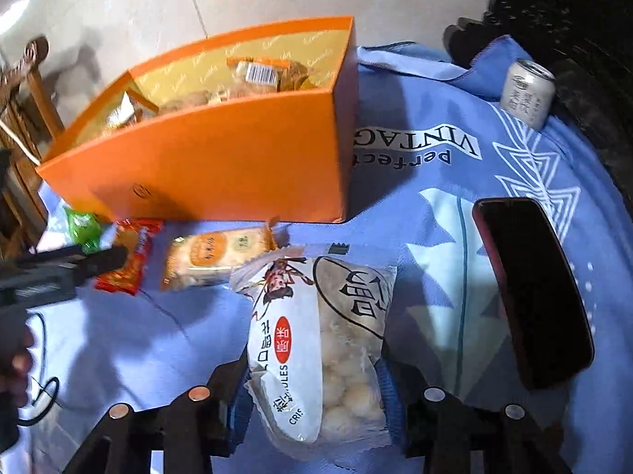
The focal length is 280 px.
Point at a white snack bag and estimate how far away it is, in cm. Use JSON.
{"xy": [317, 320], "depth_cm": 9.4}
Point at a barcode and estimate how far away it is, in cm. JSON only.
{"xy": [256, 74], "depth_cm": 19.8}
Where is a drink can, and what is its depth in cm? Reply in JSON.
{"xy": [528, 88], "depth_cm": 20.5}
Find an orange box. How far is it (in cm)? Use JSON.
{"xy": [264, 157], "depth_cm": 16.5}
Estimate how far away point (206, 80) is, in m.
0.305
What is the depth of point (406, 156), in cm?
25.5
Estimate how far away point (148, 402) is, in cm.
17.5
